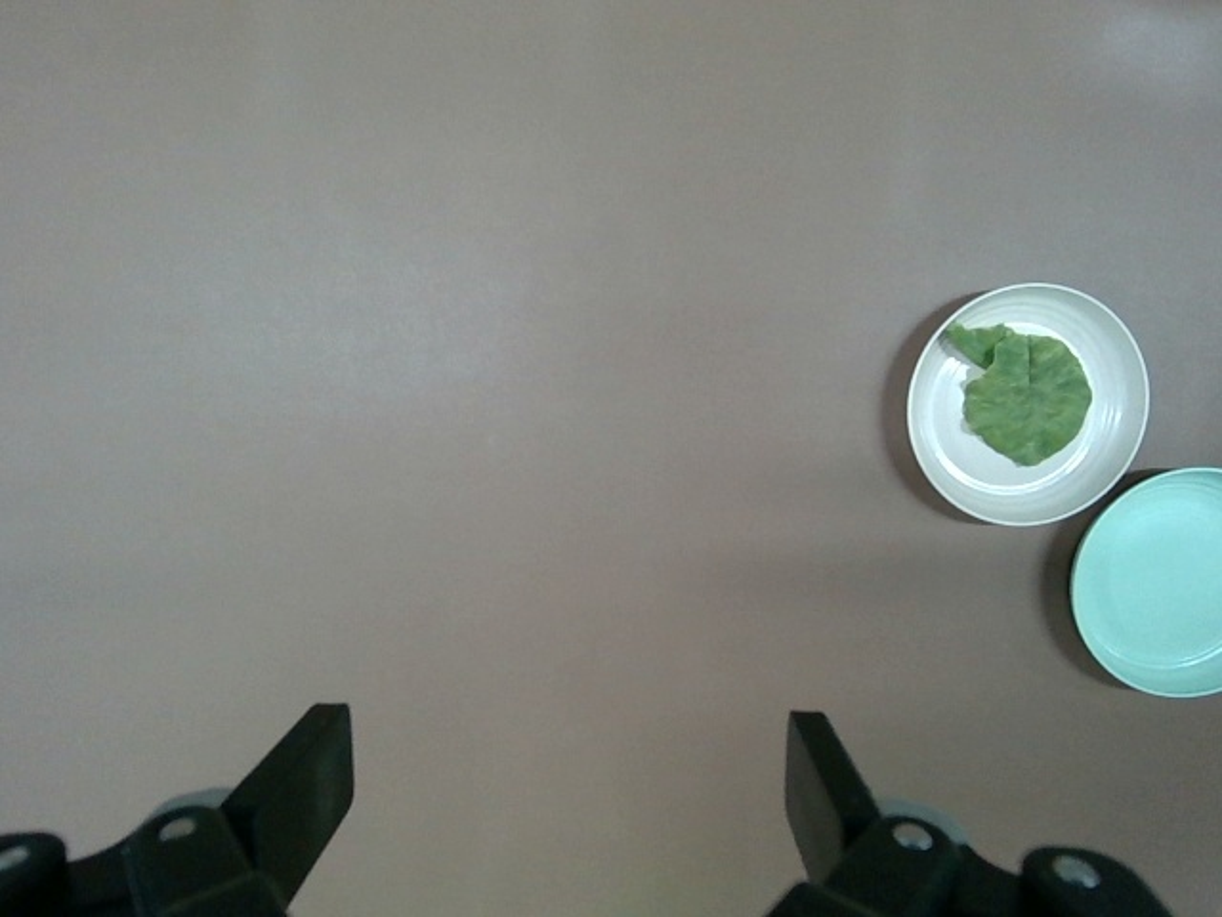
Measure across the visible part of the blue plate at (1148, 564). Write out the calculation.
True size ≈ 18.4 cm
Edge pixels: (1146, 480), (1146, 690)
Size in pixels = 690 - 480 = 210 px
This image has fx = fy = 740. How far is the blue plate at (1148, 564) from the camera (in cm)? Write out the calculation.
Distance = focal length * true size / size in pixels = 740 * 18.4 / 210 = 64.8 cm
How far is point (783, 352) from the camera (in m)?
0.620
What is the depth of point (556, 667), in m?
0.649
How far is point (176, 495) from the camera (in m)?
0.631
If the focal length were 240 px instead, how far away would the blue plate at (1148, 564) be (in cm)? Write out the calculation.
Distance = focal length * true size / size in pixels = 240 * 18.4 / 210 = 21.0 cm
